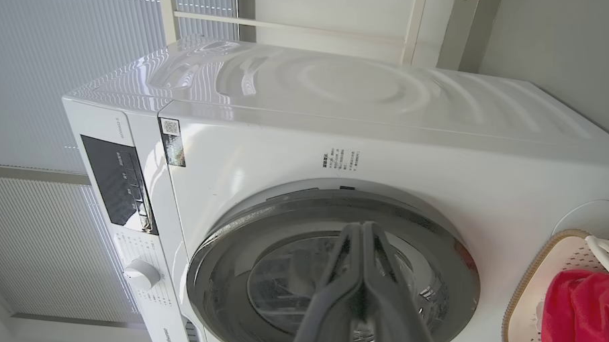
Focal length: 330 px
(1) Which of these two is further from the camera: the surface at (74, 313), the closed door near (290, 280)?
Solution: surface at (74, 313)
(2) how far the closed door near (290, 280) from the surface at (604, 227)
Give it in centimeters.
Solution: 48.7
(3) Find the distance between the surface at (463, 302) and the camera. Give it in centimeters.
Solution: 46.4
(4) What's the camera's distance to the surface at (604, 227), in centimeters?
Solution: 41.9
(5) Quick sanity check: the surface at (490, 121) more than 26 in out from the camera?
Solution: nope
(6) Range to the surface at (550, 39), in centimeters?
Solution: 77.9
